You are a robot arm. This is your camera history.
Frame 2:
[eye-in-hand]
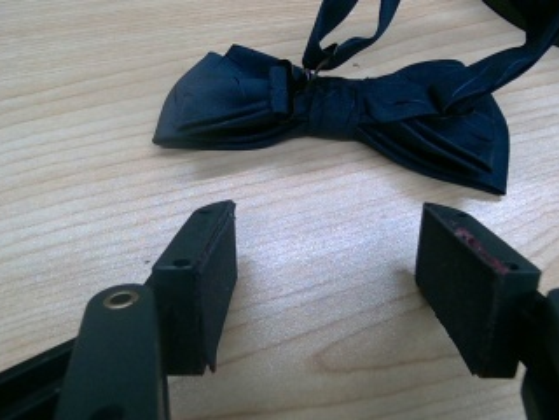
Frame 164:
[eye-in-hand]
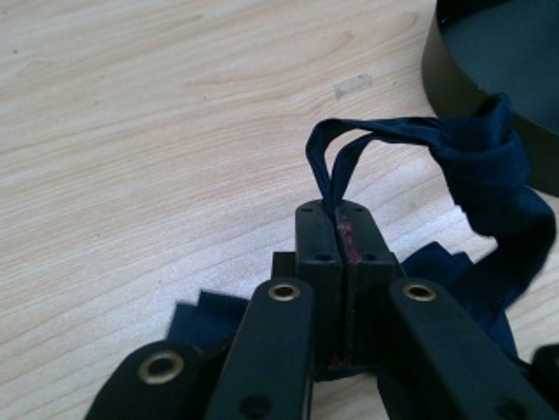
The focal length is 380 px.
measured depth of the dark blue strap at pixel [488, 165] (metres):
0.080
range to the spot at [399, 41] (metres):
0.209
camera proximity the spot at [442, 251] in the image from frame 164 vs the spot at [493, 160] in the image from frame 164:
spot at [493, 160] in the image from frame 164
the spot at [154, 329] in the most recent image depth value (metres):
0.140
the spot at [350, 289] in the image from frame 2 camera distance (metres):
0.106
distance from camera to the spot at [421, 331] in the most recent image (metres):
0.060
